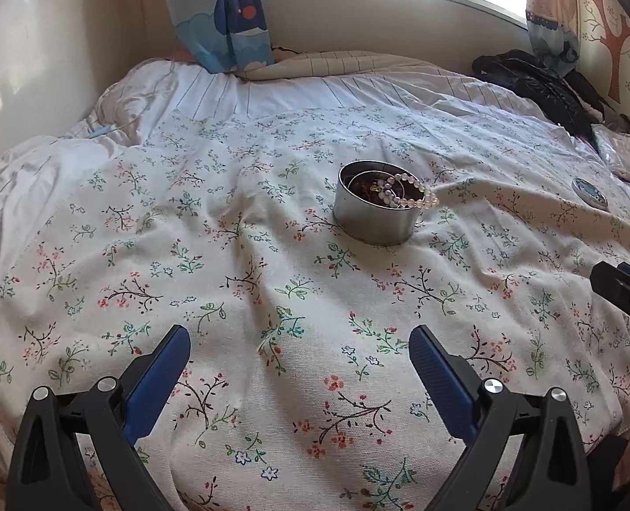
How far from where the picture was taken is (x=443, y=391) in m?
0.077

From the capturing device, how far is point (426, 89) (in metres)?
0.651

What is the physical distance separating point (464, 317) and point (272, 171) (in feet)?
0.986

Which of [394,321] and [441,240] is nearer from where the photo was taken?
[394,321]

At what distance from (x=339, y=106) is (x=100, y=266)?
60.7cm

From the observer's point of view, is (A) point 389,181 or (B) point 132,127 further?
(B) point 132,127

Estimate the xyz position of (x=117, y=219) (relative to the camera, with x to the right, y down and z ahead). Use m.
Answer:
(-0.247, -0.045, 0.275)

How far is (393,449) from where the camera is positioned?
0.120 metres

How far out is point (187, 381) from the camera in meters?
0.163

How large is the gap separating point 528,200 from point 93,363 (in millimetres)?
507

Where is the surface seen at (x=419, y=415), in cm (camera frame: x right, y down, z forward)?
(6.5, 9.7, 13.7)

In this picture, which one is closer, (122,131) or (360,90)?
(122,131)

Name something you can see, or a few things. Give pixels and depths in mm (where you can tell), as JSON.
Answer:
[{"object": "round silver tin", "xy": [372, 222], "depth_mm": 268}, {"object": "pale pink bead bracelet", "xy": [410, 192]}, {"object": "wall", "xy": [13, 75]}, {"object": "floral cloth", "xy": [255, 273], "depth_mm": 235}]

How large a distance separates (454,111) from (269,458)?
0.789m

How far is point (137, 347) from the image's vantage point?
158 millimetres

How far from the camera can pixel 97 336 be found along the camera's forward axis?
0.156 m

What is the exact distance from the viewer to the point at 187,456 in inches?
4.59

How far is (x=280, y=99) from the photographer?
654 millimetres
